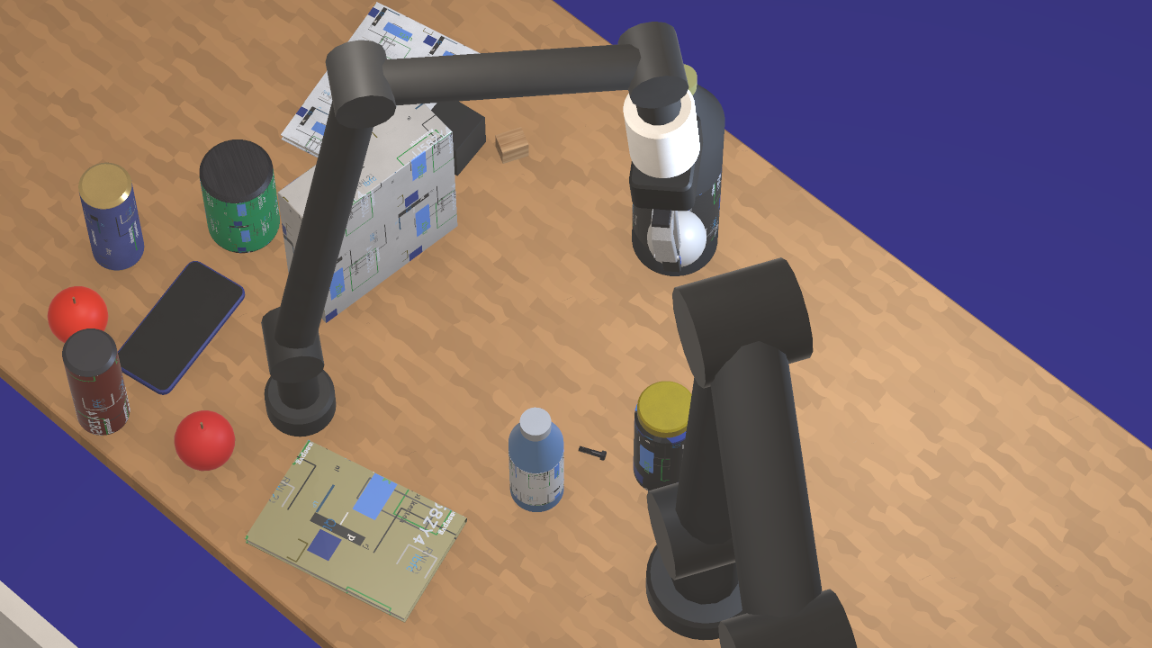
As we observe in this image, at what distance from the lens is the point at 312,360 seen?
12.479 feet

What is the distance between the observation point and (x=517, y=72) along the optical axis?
3.459 meters

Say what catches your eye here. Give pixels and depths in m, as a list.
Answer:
- can (112, 216): 3.920 m

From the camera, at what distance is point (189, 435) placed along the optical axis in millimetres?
3873

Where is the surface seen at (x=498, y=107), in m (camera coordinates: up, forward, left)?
(0.225, 4.113, 0.081)

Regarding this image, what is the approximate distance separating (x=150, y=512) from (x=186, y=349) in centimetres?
82.5

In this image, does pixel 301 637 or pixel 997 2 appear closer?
pixel 301 637

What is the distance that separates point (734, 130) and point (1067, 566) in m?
1.279

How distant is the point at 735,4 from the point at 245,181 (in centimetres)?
130.6

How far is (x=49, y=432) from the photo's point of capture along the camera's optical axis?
4.811 m

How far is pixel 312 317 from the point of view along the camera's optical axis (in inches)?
147.57

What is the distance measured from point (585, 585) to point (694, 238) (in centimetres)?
36.4

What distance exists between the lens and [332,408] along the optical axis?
3921 mm

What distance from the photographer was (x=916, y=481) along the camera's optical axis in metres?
3.906

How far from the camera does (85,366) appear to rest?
3.817m

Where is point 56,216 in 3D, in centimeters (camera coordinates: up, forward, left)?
(11.0, 405.1, 53.3)

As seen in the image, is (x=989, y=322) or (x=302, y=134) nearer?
(x=302, y=134)

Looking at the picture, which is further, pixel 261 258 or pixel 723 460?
pixel 261 258
